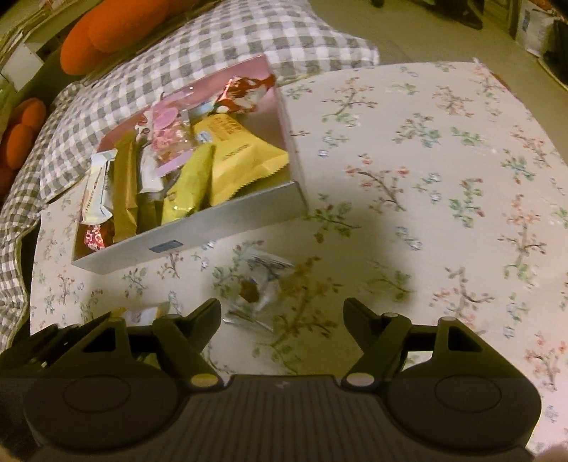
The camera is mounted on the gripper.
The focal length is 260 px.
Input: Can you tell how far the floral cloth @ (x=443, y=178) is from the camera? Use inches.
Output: Looks like 7.5 inches.
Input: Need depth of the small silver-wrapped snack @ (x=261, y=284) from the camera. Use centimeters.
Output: Estimated at 18.0 centimeters.
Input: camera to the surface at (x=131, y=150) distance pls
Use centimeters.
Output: I'd estimate 20.7 centimeters.
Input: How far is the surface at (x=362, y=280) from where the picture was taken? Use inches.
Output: Close to 7.1 inches.
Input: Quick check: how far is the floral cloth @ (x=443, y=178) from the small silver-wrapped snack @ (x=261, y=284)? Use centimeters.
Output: Estimated: 17.4 centimeters.
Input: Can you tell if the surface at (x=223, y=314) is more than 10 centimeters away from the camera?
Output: Yes
